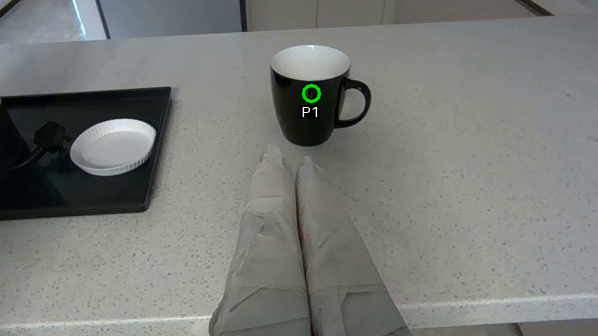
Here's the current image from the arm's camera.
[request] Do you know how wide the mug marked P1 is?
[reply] 3.7 in
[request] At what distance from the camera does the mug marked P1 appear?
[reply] 16.8 in
